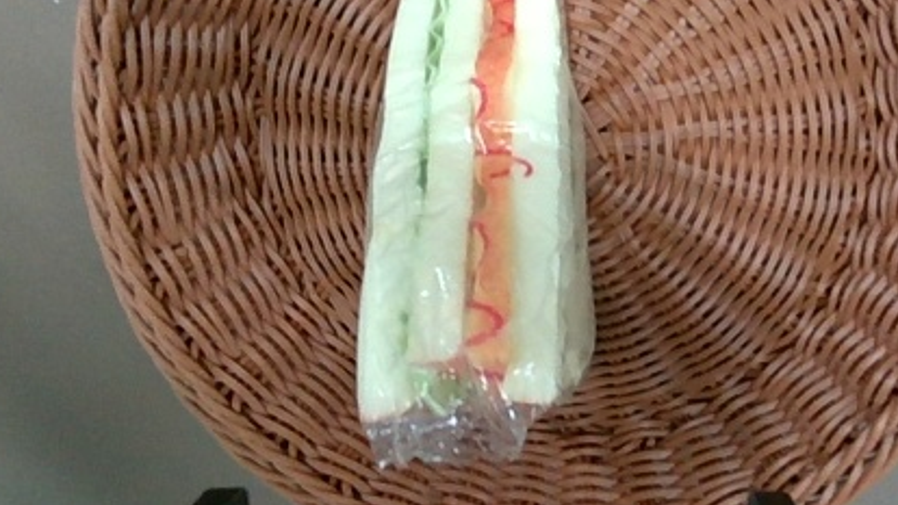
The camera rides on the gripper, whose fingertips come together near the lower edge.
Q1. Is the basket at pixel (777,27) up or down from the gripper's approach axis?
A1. Up

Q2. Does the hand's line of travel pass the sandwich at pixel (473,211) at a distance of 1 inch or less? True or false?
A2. False

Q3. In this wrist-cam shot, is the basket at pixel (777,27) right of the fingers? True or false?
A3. True

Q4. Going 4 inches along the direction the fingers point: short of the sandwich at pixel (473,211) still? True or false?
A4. False

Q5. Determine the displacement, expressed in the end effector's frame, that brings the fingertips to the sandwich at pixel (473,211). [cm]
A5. Left: 1.1 centimetres, up: 5.0 centimetres, forward: 5.4 centimetres

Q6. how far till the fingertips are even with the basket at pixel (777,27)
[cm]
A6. About 12.6 centimetres

